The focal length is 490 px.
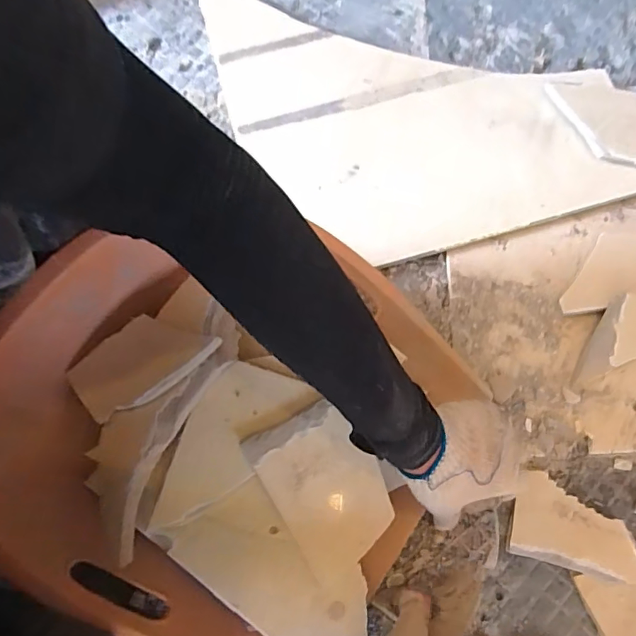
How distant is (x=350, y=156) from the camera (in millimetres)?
666

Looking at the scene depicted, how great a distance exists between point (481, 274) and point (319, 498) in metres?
0.326

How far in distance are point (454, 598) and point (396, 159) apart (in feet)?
1.704

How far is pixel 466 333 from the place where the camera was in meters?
0.558

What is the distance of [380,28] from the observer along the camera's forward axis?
0.773m

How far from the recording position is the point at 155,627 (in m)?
0.433

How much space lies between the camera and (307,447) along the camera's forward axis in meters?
0.451

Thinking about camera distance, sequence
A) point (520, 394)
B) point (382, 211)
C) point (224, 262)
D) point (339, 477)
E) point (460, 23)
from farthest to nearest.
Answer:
point (460, 23)
point (382, 211)
point (520, 394)
point (339, 477)
point (224, 262)

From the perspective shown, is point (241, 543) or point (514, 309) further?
point (514, 309)

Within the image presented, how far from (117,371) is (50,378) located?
6.2cm

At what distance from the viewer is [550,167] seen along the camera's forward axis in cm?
60.8

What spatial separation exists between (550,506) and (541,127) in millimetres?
474

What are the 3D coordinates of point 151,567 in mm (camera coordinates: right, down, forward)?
(-153, 239, 473)

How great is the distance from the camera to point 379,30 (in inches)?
30.42

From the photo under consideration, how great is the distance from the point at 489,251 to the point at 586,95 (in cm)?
24.0

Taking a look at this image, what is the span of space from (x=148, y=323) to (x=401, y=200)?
325 millimetres

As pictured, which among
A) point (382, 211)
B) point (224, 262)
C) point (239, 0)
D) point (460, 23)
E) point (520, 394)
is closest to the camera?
point (224, 262)

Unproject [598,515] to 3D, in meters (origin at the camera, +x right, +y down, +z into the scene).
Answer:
(0.292, 0.205, 0.443)

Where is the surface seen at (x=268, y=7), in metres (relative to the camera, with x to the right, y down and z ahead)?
(-0.057, -0.442, 0.817)

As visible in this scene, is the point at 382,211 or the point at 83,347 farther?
the point at 382,211

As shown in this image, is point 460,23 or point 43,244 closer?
point 43,244

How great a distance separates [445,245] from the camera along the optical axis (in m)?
0.596

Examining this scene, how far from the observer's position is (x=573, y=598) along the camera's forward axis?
438mm
